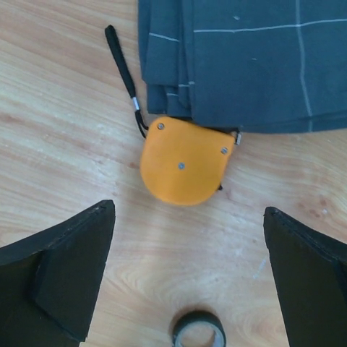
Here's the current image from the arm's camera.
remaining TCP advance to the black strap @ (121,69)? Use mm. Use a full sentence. Depth-wise, along the approach, the black strap @ (121,69) lies in front of the fingers by 104 millimeters.
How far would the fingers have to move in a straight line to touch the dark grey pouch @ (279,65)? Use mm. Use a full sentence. The gap from the gripper tips to the dark grey pouch @ (279,65) is around 118 millimeters.
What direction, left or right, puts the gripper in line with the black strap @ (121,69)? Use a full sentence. Horizontally, the black strap @ (121,69) is offset from the gripper to the left.
